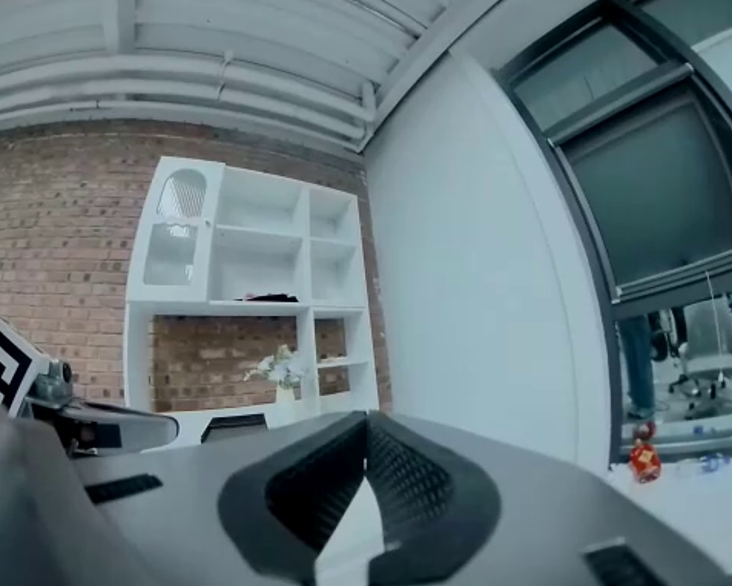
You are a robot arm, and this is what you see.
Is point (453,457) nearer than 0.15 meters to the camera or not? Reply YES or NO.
YES
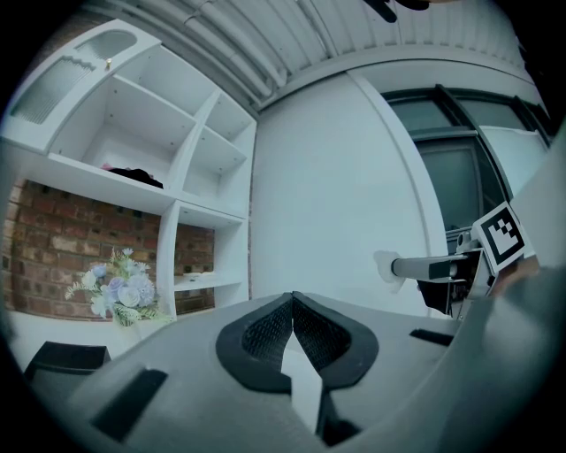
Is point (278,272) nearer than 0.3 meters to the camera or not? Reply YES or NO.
NO
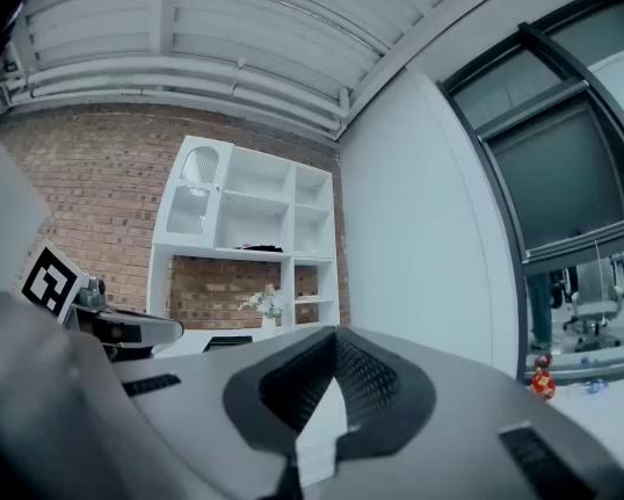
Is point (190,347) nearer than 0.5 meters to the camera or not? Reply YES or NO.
NO
